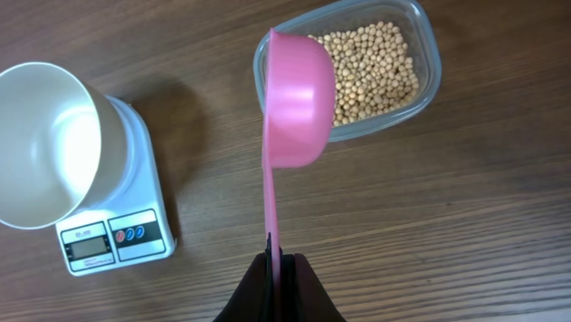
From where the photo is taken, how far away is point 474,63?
0.310m

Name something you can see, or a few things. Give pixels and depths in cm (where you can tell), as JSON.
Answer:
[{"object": "small white square digital scale", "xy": [143, 182], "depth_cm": 34.9}, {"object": "clear rectangular plastic container", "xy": [433, 64]}, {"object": "pink plastic scoop", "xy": [298, 105]}, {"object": "brown wooden table", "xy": [465, 223], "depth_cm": 30.5}]

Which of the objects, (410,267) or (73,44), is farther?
(73,44)

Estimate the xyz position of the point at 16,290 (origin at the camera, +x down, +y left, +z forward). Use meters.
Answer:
(0.183, 0.379, 0.406)

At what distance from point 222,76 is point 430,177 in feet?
0.876

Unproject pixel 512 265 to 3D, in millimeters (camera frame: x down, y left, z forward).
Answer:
(104, -228, 295)

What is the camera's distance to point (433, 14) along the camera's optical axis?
12.57 inches

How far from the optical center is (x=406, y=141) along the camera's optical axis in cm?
31.9

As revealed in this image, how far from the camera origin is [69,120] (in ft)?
1.150

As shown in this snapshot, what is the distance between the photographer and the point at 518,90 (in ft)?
0.988

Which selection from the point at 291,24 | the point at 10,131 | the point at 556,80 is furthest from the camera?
the point at 10,131

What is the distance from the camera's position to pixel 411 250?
313 millimetres

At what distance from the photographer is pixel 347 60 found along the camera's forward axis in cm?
29.5

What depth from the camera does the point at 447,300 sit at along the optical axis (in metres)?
0.304

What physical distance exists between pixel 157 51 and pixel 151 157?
0.141 meters

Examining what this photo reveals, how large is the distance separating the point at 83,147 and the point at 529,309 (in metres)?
0.515

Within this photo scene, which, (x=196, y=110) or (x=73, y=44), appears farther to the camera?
(x=73, y=44)

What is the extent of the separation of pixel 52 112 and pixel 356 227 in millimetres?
382
